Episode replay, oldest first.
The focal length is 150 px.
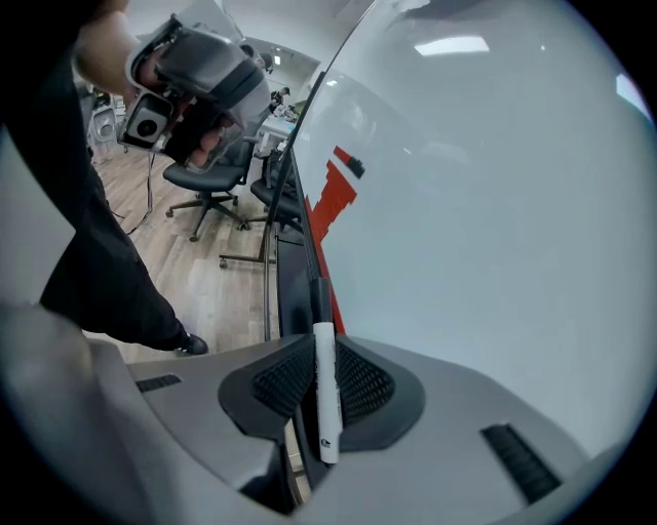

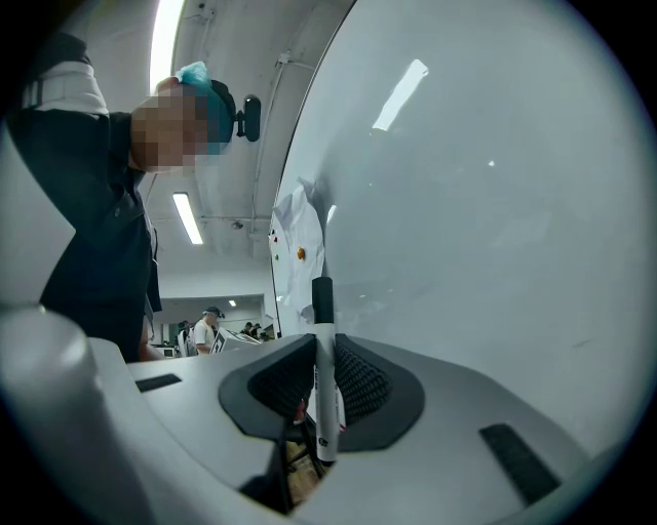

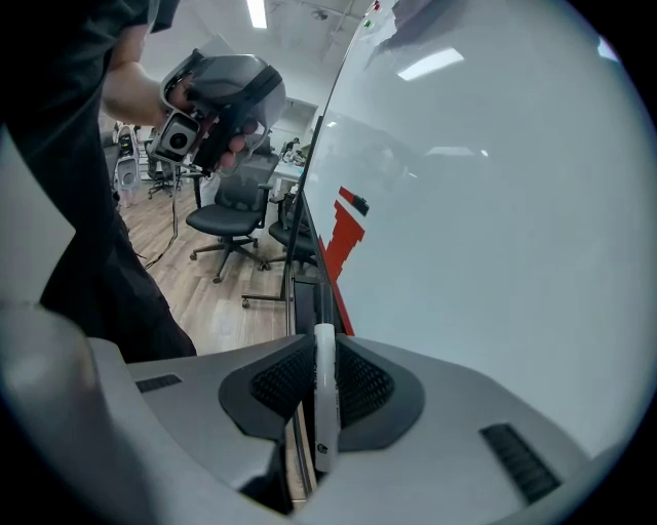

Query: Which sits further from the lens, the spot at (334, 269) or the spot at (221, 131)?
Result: Probably the spot at (334, 269).
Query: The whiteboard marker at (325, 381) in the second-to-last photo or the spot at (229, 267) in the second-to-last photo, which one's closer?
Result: Looks like the whiteboard marker at (325, 381) in the second-to-last photo.
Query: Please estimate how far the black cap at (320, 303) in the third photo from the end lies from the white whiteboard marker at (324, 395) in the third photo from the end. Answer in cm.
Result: Just about 7.2 centimetres.
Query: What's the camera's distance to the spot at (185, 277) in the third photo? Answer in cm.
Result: That's 102.9 centimetres.
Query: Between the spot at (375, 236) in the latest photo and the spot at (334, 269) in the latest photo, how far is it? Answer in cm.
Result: Close to 8.4 centimetres.
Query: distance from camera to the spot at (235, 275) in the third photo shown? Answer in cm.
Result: That's 122.0 centimetres.
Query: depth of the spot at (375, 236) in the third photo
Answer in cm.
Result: The camera is 12.8 centimetres from the spot at (375, 236) in the third photo.
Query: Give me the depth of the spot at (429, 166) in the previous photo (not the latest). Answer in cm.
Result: 9.5 centimetres from the camera.
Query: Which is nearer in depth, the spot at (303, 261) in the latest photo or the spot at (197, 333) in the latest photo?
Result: The spot at (197, 333) in the latest photo, it seems.
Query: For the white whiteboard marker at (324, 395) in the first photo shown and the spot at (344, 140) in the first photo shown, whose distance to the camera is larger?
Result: The spot at (344, 140) in the first photo shown is the farther one.
